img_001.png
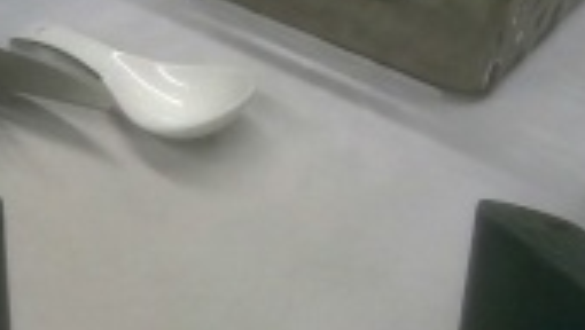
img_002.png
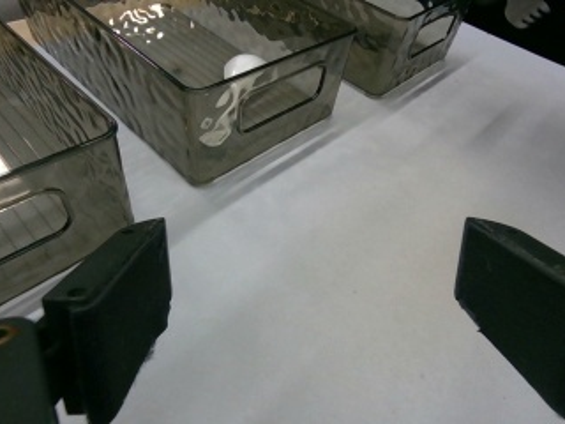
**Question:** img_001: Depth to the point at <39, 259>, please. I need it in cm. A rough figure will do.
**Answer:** 23

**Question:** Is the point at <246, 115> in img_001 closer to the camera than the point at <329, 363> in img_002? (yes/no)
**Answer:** no

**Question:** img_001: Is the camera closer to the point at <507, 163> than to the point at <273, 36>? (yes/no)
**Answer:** yes

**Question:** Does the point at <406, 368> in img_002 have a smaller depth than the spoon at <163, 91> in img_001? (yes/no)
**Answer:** yes

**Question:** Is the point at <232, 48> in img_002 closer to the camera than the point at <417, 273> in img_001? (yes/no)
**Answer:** no

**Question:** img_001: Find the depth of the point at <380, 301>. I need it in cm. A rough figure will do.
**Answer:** 22

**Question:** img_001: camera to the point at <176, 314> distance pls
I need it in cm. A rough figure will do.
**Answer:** 22

